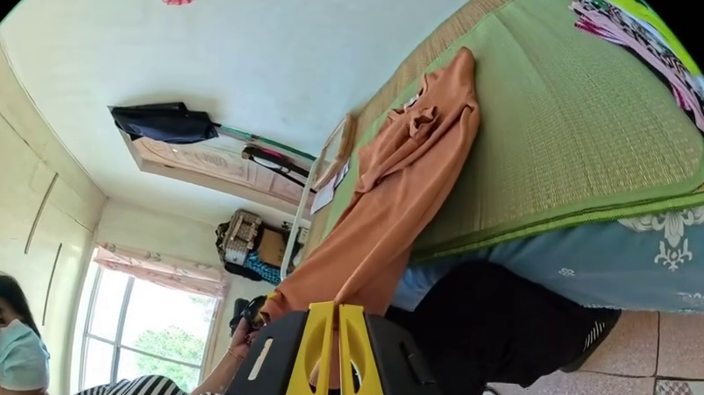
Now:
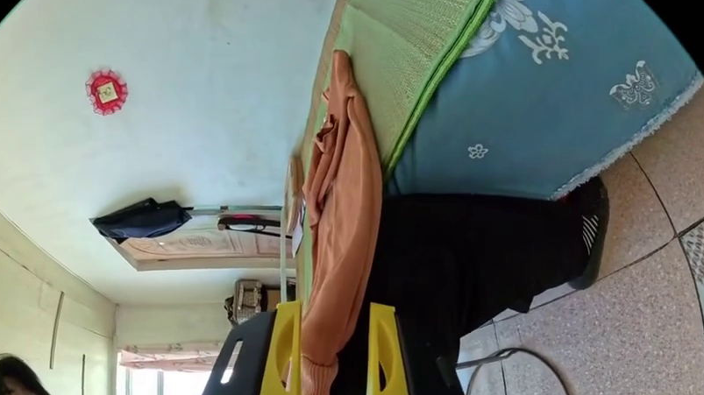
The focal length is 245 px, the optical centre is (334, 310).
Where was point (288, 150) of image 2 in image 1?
[346, 107]
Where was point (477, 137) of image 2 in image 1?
[573, 265]
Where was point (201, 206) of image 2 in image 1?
[231, 127]
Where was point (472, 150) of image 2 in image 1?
[564, 270]
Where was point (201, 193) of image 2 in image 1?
[236, 114]
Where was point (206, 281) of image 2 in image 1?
[207, 201]
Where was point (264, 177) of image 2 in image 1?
[309, 123]
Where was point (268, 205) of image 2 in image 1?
[301, 150]
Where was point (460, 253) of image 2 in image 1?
[510, 341]
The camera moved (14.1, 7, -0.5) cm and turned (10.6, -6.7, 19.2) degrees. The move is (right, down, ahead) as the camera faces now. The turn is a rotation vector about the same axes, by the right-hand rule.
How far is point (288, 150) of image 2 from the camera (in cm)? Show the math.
In image 1: (346, 107)
Lens distortion: too large to triangulate
Depth ≈ 120.6 cm
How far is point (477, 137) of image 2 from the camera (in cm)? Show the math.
In image 1: (573, 265)
Lens distortion: too large to triangulate
Depth ≈ 20.1 cm
